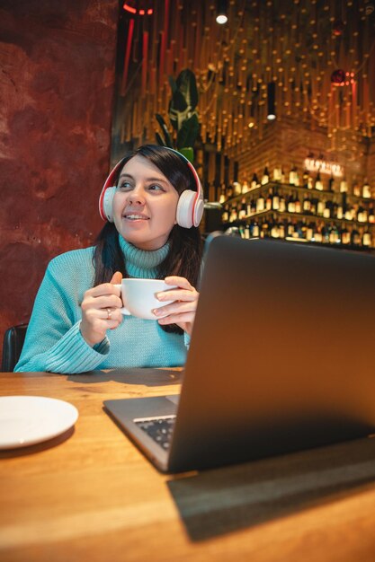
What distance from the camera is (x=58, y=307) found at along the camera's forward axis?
1.19m

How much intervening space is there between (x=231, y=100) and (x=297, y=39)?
0.98 meters

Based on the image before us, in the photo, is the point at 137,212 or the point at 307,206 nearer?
the point at 137,212

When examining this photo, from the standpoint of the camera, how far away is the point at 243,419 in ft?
1.36

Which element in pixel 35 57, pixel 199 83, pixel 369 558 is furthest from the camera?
pixel 199 83

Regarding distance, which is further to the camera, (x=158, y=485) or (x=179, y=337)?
(x=179, y=337)

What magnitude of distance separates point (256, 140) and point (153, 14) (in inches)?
100

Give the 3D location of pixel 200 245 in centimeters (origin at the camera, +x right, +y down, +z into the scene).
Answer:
(6, -15, 156)

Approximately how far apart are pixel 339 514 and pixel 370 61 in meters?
4.54

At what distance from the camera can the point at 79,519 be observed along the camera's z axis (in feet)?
1.08

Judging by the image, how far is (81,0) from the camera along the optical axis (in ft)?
6.41

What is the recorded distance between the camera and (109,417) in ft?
1.98

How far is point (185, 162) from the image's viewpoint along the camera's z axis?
141cm

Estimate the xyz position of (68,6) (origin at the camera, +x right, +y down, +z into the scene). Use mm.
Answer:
(-606, -1403, 1933)

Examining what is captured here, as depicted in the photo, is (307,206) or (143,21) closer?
(143,21)

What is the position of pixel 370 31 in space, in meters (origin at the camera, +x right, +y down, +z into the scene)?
(1.75, -2.39, 3.63)

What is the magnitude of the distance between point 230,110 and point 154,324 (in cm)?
399

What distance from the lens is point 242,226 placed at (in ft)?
18.0

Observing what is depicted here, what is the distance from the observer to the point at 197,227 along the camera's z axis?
151 centimetres

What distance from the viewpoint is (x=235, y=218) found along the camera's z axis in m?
5.70

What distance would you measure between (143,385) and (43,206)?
1.36 m

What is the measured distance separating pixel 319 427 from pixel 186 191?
975 mm

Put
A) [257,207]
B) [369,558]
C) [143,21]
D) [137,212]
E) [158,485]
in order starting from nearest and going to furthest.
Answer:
[369,558]
[158,485]
[137,212]
[143,21]
[257,207]
